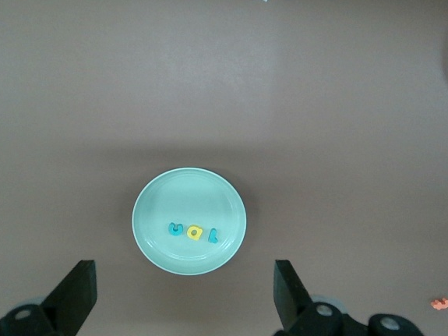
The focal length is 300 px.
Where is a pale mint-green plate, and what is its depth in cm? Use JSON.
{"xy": [188, 196], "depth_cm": 53.7}
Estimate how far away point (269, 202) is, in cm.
54.8
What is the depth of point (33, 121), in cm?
51.3
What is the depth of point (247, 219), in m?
0.553
